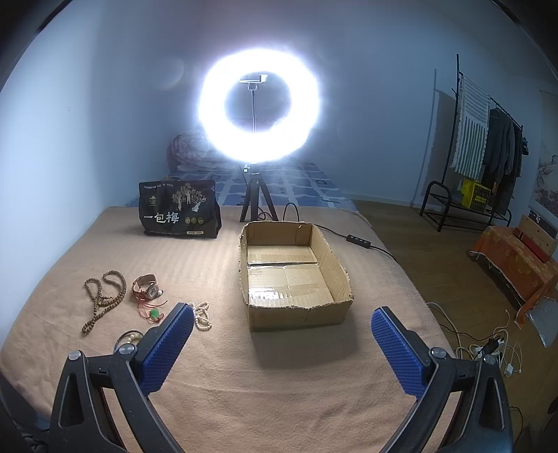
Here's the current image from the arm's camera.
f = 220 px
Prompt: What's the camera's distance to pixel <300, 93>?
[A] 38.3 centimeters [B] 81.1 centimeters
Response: [A]

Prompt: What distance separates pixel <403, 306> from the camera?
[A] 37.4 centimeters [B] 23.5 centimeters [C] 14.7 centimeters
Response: [A]

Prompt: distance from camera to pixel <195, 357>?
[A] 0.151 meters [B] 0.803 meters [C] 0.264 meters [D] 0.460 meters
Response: [C]

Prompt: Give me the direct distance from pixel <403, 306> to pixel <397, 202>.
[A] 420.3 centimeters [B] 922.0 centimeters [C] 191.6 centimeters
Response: [C]

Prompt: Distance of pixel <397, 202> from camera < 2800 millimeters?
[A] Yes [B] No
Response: [A]

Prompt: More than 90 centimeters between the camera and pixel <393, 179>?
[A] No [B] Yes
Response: [B]

